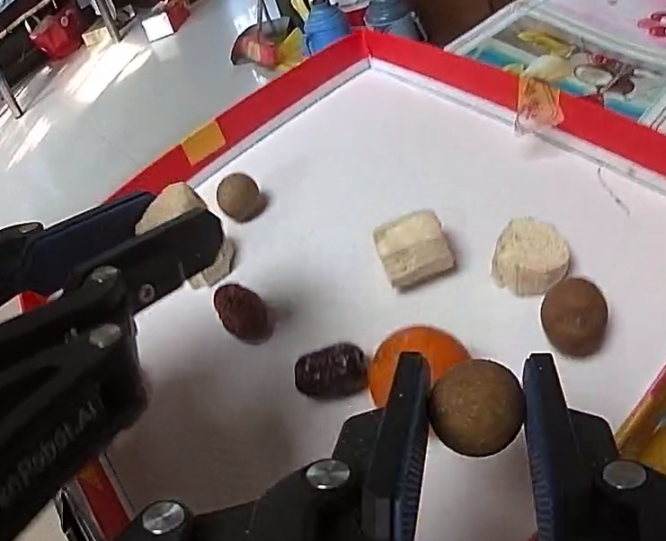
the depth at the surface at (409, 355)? Roughly 0.122 m.
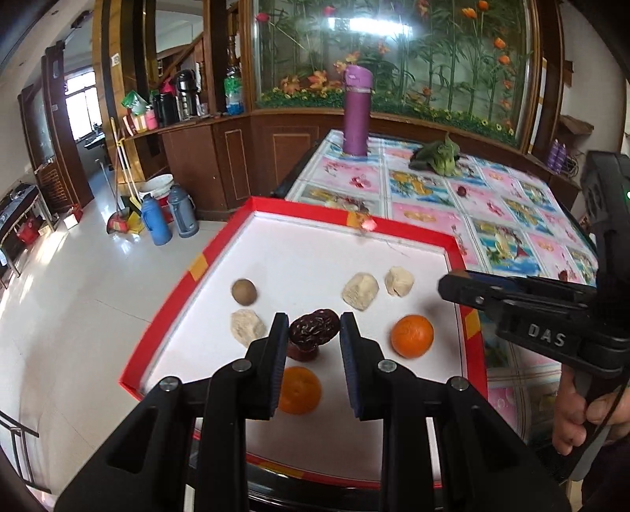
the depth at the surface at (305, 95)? Roughly 1.167 m.
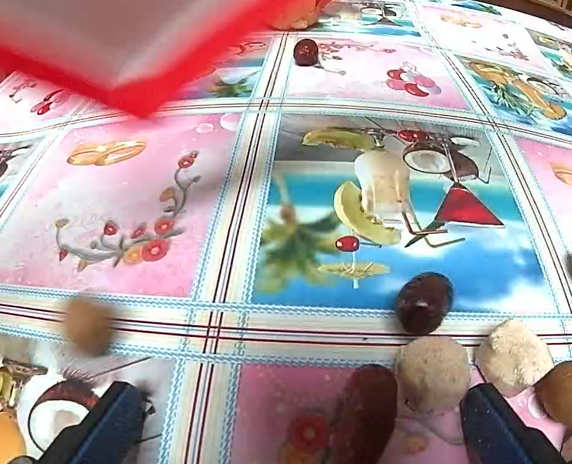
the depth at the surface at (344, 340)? Roughly 0.121 m.
